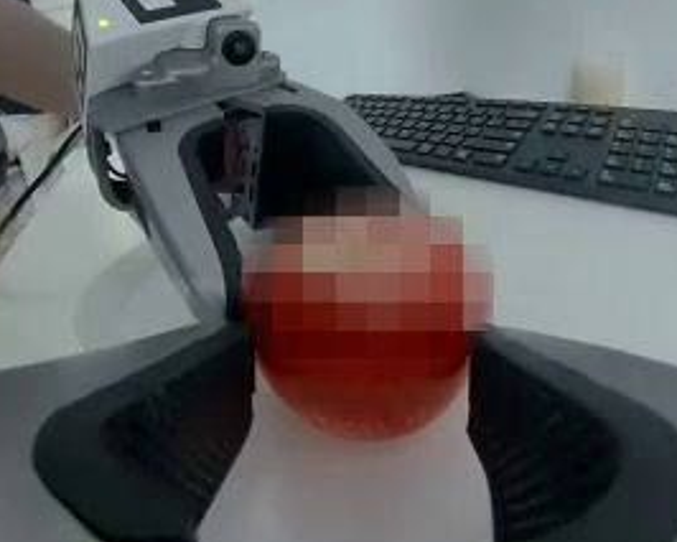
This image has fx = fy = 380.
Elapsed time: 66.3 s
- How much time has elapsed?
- The elapsed time is 66.3 seconds.
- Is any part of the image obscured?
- Yes, a patch is pixelated.
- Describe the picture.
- A round red object, partly pixelated, sits between dark gripper fingers over a white surface, with another gripper and a black keyboard behind it.
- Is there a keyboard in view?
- Yes, there is a black keyboard on the white surface.
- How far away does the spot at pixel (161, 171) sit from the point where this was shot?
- about 13.7 centimetres
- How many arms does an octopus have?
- Eight arms
